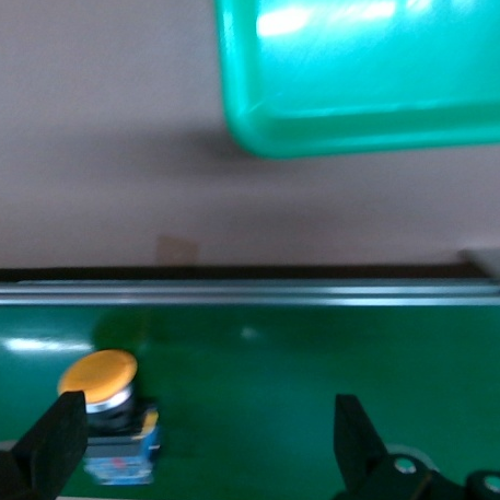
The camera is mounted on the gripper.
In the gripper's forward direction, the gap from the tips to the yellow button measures 6.5 centimetres.
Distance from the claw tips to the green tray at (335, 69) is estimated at 19.4 centimetres.
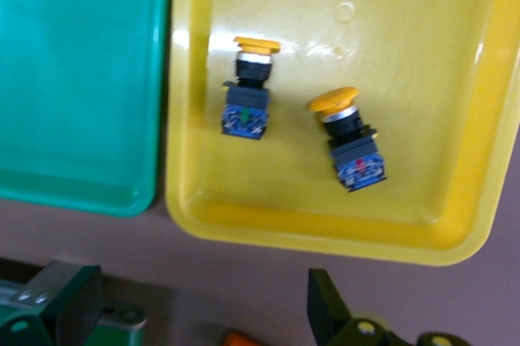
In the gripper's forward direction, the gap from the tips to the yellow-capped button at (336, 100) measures 11.3 centimetres.
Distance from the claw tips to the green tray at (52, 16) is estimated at 27.0 centimetres.
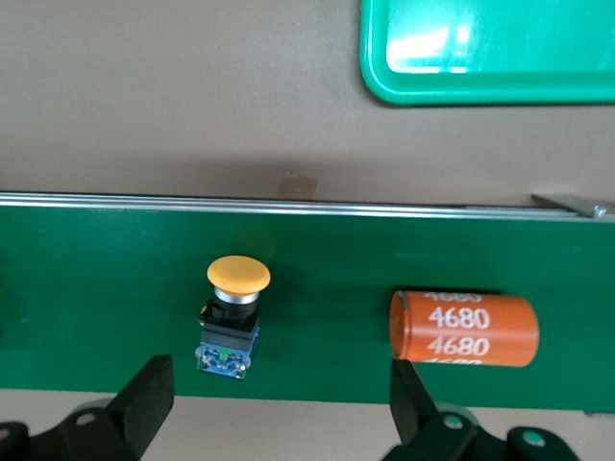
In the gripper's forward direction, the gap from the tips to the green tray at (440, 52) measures 12.5 centimetres.
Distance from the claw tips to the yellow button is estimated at 7.8 centimetres.
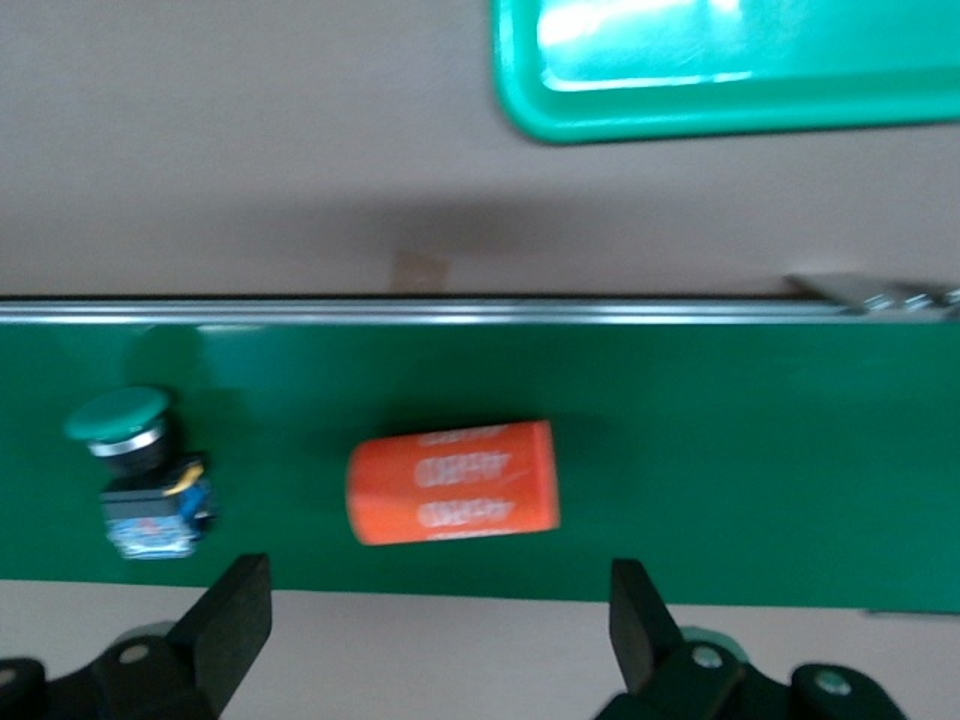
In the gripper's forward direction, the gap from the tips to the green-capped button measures 9.6 centimetres.
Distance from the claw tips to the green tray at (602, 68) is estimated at 22.8 centimetres.
